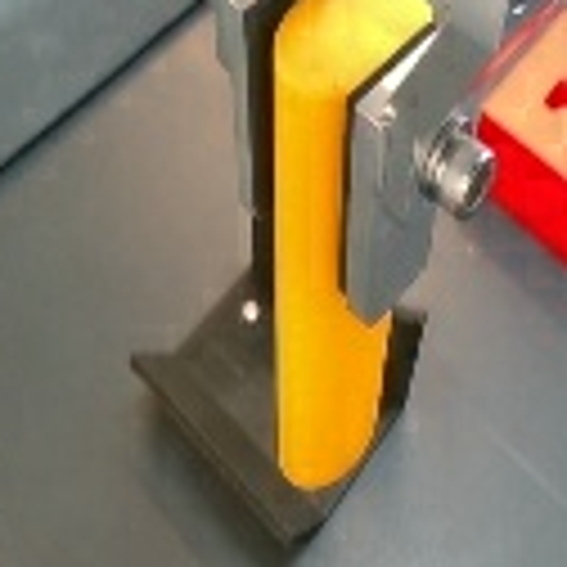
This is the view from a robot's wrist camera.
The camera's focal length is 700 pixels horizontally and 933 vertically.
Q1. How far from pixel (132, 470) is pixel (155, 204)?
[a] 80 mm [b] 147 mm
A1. b

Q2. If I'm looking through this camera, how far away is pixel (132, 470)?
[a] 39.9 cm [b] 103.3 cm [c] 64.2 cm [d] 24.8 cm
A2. a

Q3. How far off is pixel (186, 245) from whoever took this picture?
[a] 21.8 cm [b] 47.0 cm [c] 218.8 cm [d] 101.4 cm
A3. b

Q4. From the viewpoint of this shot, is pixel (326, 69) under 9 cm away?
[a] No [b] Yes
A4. a

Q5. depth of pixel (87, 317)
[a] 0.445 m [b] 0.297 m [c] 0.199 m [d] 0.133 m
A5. a

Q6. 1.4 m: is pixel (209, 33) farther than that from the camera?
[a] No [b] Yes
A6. a

